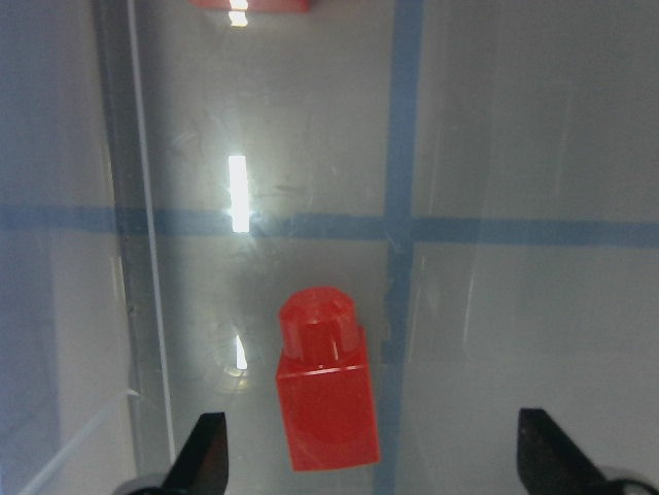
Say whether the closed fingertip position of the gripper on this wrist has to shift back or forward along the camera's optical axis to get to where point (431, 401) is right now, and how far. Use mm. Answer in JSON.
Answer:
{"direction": "forward", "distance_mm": 40}

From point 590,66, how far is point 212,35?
5.17 inches

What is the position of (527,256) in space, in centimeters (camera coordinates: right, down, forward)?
(7.5, 0.3, 18.4)

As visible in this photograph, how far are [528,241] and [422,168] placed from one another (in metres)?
0.05

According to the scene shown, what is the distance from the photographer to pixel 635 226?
0.18 m

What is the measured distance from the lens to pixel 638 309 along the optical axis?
0.19 m

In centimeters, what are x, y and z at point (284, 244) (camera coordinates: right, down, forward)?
(-1.8, -0.2, 18.3)

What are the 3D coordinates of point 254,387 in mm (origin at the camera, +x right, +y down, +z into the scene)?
(-32, 57, 198)

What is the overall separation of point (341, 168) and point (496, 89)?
0.06 meters

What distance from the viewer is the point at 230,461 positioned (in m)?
0.21

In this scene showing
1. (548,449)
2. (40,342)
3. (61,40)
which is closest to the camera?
(548,449)

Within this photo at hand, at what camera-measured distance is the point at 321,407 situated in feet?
0.51

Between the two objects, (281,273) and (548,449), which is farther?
(281,273)

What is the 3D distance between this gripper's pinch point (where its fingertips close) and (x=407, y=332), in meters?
0.04

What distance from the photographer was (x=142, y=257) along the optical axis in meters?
0.18

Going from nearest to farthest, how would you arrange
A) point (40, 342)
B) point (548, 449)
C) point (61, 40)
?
point (548, 449)
point (61, 40)
point (40, 342)

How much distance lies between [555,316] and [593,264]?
0.97 inches

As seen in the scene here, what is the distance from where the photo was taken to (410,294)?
18.8 cm

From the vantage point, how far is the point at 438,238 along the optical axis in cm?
18.2

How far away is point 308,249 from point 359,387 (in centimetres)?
5.6

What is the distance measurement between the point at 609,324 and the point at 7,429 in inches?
9.55

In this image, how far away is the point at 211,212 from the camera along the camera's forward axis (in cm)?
17.9

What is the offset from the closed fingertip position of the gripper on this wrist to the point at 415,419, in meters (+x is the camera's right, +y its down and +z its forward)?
(0.023, 0.015, 0.043)

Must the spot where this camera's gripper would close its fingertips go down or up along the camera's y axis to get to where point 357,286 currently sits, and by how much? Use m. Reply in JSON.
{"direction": "up", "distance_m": 0.043}

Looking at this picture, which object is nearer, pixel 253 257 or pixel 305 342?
pixel 305 342

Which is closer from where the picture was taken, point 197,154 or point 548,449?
point 548,449

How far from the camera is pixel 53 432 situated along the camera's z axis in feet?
0.63
